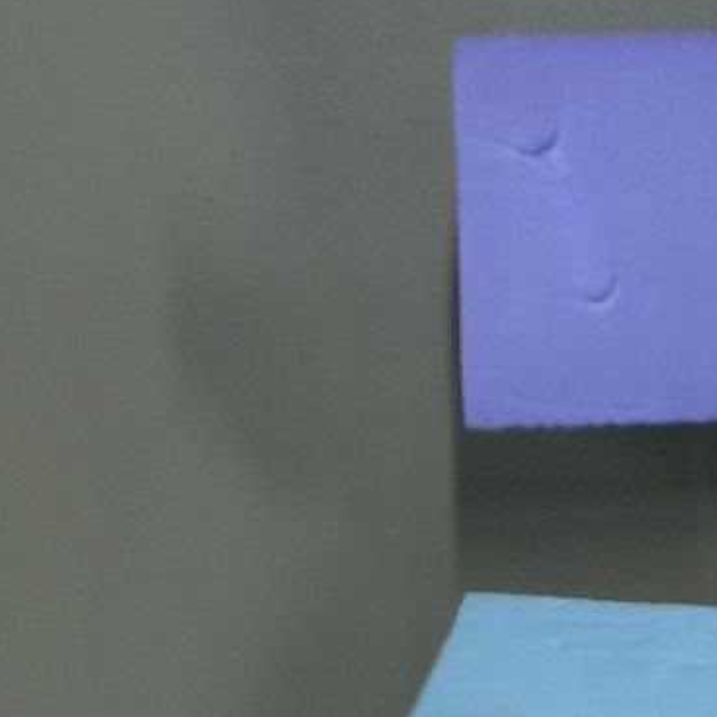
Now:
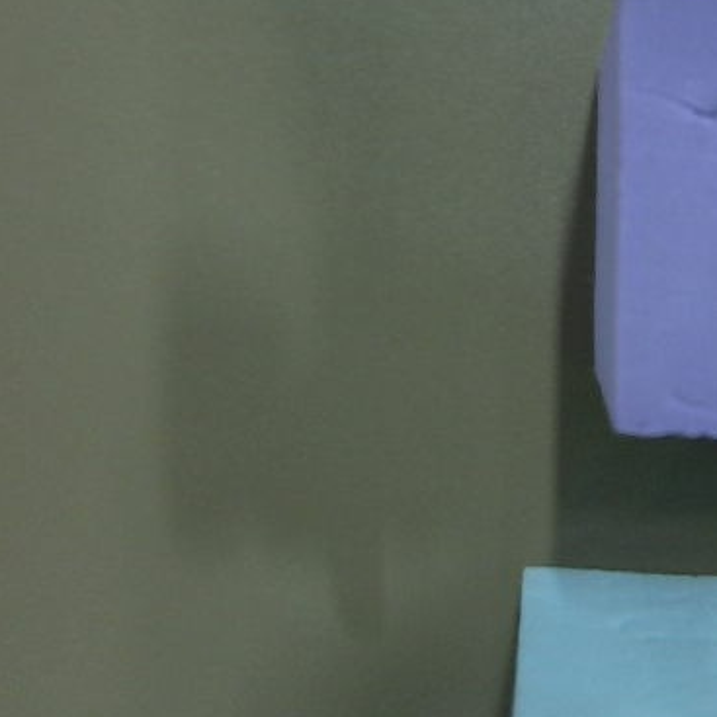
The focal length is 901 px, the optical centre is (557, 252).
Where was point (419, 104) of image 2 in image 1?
[317, 142]
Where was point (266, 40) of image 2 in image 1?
[177, 91]
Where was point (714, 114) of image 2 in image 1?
[536, 152]
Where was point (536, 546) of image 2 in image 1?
[441, 537]
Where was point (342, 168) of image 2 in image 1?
[251, 203]
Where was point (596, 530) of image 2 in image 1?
[494, 513]
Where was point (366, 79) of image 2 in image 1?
[268, 122]
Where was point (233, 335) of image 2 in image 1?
[159, 355]
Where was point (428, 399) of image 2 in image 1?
[338, 404]
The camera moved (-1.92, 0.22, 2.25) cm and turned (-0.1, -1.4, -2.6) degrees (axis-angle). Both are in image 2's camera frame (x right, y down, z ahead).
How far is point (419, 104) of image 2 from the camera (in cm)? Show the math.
In image 1: (317, 142)
Lens distortion: small
Corrected for the turn = (317, 142) rotated by (0.1, 1.4, 2.6) degrees = (346, 131)
Disparity in x = 346 − 419 = -73 px
Pixels from centre = 346 − 557 = -211 px
Depth = (focal length × move right − pixels from centre × move ahead) ÷ disparity = (901 × (-1.92) − (-211) × 2.25) ÷ (-73) = (-1729.92 − (-474.75)) ÷ (-73) = -1255.17 ÷ (-73) = 17.2 cm
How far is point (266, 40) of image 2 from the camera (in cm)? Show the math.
In image 1: (177, 91)
Lens distortion: small
Corrected for the turn = (177, 91) rotated by (0.1, 1.4, 2.6) degrees = (210, 75)
Disparity in x = 210 − 266 = -56 px
Pixels from centre = 210 − 557 = -347 px
Depth = (focal length × move right − pixels from centre × move ahead) ÷ disparity = (901 × (-1.92) − (-347) × 2.25) ÷ (-56) = (-1729.92 − (-780.75)) ÷ (-56) = -949.17 ÷ (-56) = 16.9 cm
